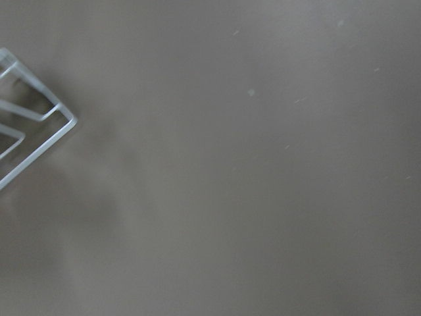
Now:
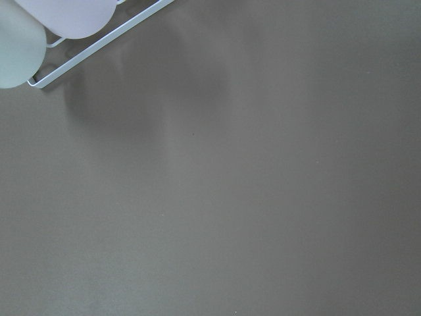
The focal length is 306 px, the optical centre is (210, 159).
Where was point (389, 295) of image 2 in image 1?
out of view
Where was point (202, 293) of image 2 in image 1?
out of view
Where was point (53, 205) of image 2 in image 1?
out of view
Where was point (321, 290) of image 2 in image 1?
out of view
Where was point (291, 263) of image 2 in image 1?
[239, 301]
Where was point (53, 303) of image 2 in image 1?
out of view
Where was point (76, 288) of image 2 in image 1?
out of view
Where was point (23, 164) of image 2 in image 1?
out of view
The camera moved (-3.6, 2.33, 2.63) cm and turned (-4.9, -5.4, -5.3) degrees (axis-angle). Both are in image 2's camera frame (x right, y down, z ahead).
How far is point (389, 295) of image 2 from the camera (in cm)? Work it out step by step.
In image 1: out of view, so can't triangulate
Depth ≈ 33.7 cm
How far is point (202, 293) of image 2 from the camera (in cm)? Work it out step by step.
In image 1: out of view, so can't triangulate
Depth ≈ 35.0 cm
